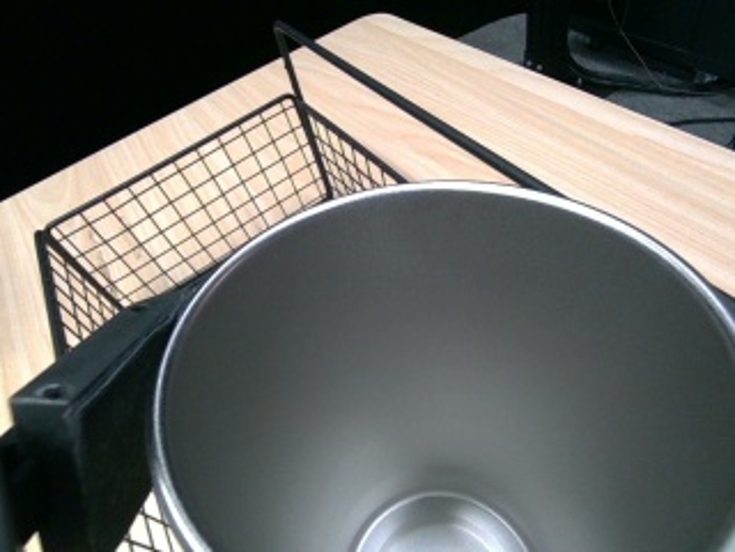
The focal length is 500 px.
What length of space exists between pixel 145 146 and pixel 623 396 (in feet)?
1.428

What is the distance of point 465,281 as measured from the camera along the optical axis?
0.308 ft

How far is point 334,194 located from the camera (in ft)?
1.084

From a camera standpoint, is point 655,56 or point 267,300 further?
point 655,56

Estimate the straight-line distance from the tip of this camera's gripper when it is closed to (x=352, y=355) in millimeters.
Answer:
19

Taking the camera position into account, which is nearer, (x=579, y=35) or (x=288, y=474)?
(x=288, y=474)

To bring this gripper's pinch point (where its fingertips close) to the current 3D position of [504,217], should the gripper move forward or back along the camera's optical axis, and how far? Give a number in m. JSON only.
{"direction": "back", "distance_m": 0.026}

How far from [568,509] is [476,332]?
0.123ft

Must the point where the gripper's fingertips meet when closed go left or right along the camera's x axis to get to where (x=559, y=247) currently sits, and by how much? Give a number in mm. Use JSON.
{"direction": "right", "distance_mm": 25}

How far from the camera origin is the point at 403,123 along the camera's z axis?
0.364 metres

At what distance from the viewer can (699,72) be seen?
1269 mm

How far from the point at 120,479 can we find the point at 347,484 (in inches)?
1.92

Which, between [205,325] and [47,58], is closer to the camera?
[205,325]

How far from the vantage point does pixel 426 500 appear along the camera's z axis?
0.115m

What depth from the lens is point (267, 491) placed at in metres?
0.087

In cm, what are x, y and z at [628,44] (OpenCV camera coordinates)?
(70.1, -62.1, 134.3)

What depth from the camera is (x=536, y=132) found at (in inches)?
12.75

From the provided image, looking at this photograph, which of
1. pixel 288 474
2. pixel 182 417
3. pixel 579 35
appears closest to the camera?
pixel 182 417

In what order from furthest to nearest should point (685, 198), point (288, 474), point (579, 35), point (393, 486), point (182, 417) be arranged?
1. point (579, 35)
2. point (685, 198)
3. point (393, 486)
4. point (288, 474)
5. point (182, 417)

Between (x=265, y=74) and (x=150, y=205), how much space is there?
0.180 meters

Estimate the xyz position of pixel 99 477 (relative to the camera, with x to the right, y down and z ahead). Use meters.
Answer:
(-0.035, 0.026, 0.064)

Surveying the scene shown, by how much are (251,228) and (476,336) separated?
0.250m

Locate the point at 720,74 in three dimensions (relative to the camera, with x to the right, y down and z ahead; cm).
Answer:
(86.4, -49.3, 122.5)

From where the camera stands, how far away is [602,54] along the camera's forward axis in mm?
1432

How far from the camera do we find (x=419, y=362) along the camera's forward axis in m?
0.101

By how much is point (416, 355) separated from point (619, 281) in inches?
1.56

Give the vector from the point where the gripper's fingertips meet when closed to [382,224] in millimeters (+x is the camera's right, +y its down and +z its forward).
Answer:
(-5, -18, -22)
